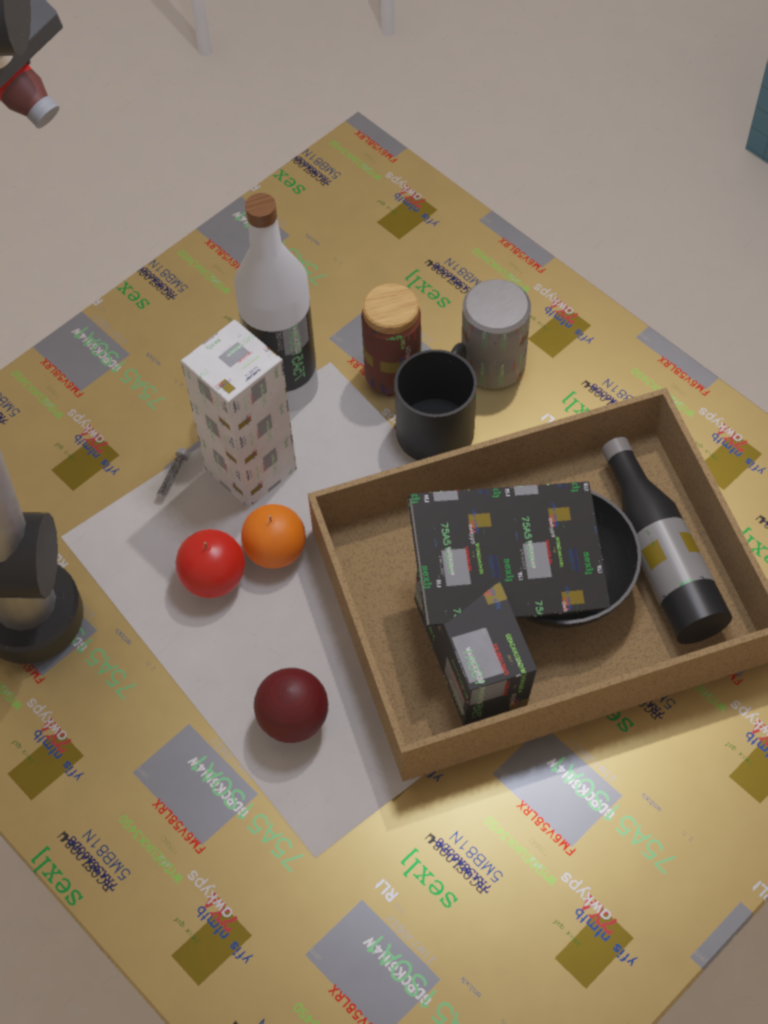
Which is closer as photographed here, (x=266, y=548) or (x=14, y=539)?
(x=14, y=539)

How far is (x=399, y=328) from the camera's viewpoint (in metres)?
1.635

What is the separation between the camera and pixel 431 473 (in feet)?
5.322

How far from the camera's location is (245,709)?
5.080 feet

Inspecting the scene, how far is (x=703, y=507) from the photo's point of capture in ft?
5.322

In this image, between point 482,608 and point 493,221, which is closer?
point 482,608

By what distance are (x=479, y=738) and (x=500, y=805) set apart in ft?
0.237

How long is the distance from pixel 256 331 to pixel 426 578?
0.329 metres

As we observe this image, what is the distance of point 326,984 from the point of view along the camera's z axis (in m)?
1.409

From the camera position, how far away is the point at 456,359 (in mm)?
1654

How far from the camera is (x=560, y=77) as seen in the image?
312.0 centimetres

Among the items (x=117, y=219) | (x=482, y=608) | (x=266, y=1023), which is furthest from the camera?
(x=117, y=219)

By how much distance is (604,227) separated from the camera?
2917mm

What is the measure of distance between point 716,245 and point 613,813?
1.659 meters

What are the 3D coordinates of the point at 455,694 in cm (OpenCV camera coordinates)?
(7.0, 17.9, 151.6)

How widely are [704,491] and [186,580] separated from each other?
54.3 cm

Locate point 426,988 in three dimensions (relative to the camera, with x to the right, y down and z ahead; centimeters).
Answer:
(3.9, 43.4, 140.5)
